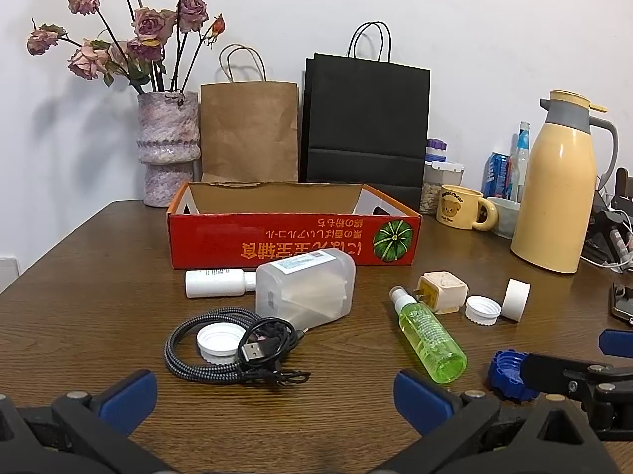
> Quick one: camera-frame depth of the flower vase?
Roughly 0.673 m.
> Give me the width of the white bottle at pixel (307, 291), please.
My estimate is 0.092 m.
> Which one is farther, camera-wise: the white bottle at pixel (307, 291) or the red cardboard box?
The red cardboard box is deeper.
